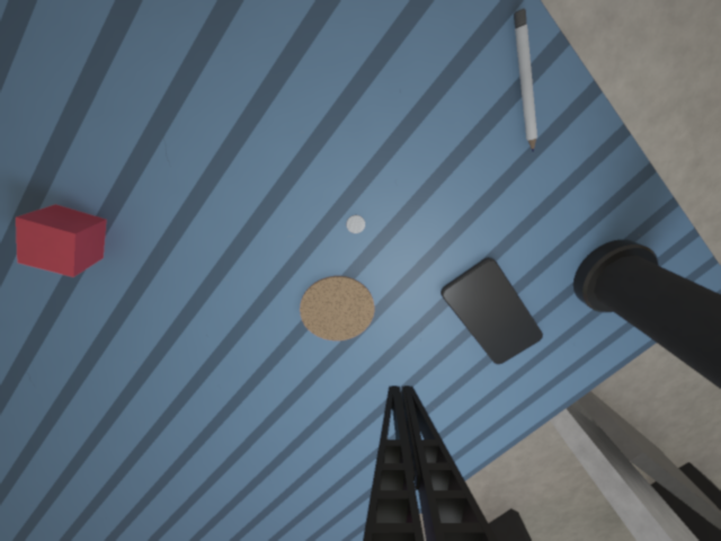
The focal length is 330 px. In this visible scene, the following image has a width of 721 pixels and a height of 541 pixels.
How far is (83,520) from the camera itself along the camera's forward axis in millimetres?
512

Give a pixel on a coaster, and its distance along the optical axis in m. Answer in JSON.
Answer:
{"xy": [337, 308], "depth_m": 0.382}

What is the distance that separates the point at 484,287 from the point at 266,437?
36.6 centimetres

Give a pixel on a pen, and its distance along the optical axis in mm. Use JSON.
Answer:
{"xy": [525, 76], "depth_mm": 290}

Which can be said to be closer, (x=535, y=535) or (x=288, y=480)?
(x=288, y=480)

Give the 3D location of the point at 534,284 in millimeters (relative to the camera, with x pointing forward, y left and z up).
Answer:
(396, -211, -17)

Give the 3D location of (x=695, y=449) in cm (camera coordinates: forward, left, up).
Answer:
(180.0, -184.4, -98.2)

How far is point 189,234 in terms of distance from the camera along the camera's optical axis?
33.4 centimetres

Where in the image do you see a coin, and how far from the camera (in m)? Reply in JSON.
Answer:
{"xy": [355, 223], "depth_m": 0.342}

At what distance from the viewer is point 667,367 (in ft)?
4.933

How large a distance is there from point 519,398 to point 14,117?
0.648 meters

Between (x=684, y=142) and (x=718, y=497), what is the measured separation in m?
1.886

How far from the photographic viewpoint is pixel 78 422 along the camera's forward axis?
426 mm

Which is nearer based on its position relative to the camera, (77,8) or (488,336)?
(77,8)

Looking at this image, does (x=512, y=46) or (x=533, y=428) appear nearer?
(x=512, y=46)

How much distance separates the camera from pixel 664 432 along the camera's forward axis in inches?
67.30

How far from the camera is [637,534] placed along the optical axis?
1018 millimetres

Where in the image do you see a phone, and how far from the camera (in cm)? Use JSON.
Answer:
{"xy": [491, 311], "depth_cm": 39.8}

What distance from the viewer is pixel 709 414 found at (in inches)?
66.03

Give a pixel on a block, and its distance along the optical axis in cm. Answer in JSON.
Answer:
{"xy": [60, 239], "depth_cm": 28.2}

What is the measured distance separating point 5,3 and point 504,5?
39.0 cm

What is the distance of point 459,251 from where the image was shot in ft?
1.209
